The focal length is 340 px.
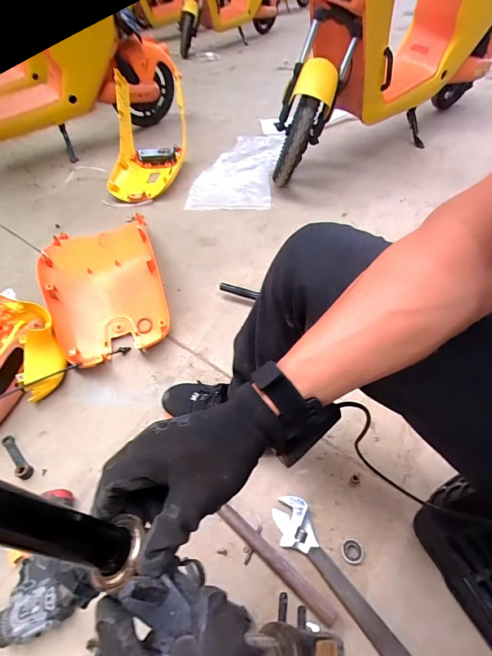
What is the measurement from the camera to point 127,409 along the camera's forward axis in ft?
2.562

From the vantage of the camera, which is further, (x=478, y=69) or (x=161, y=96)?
(x=161, y=96)

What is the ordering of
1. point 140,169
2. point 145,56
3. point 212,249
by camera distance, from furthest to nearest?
point 145,56 > point 140,169 > point 212,249

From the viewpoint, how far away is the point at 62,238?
46.48 inches

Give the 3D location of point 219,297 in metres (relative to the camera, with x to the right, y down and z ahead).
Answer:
(-0.079, -0.089, 1.001)

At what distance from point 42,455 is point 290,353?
2.285ft

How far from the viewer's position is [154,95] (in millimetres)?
2032

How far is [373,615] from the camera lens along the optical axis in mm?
500

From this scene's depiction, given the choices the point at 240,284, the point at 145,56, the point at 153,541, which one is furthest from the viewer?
the point at 145,56

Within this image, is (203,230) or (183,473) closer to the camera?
(183,473)

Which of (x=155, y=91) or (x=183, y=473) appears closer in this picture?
(x=183, y=473)

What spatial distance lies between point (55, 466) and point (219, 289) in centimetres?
59.1

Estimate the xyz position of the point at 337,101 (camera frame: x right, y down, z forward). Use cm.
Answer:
(34.5, -85.6, 128.1)

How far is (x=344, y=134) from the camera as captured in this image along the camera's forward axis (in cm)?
172.8

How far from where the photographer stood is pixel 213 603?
21.4 cm

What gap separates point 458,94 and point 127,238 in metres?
1.967

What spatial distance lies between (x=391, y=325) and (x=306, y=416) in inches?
3.67

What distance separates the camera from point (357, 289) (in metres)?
0.270

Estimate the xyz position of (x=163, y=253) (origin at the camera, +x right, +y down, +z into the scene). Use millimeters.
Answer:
(-279, -252, 1140)

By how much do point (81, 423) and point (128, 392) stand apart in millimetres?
118

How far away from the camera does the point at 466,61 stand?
1549 millimetres

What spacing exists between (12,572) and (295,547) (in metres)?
0.490

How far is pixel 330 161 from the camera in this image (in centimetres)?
149.5
